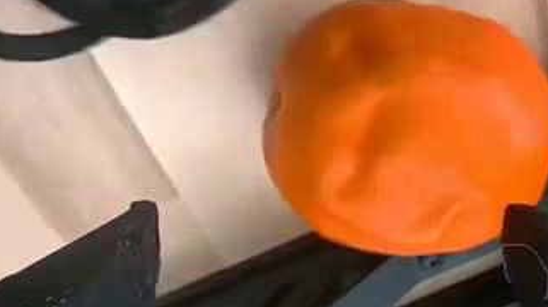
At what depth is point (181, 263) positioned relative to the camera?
0.214 metres

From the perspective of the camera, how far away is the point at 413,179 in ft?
0.427

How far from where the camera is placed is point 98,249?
0.082 metres

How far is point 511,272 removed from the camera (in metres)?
0.104

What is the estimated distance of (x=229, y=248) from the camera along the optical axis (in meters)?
0.213

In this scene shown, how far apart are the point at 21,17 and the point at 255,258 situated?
117 millimetres

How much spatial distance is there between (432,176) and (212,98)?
8.4 cm

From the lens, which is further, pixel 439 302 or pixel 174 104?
pixel 439 302

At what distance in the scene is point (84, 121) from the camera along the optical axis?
7.21 inches

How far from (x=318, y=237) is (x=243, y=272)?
0.103 feet

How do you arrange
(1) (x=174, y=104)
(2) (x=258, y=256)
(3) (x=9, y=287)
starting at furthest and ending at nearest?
(2) (x=258, y=256), (1) (x=174, y=104), (3) (x=9, y=287)

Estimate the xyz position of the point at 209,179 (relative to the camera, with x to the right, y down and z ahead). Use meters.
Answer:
(-0.023, 0.009, 0.199)

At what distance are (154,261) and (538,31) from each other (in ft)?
0.506

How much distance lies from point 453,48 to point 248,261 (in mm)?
121

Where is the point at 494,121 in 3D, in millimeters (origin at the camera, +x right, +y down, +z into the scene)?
(51, -7, 126)

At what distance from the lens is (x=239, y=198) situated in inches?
8.03

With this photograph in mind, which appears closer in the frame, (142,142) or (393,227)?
(393,227)

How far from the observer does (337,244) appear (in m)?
0.203

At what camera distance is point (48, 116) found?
0.181 meters

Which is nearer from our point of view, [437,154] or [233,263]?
[437,154]

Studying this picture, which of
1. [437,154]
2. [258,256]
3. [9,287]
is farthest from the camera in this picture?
[258,256]

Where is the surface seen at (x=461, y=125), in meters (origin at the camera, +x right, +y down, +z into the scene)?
(0.044, -0.007, 0.126)
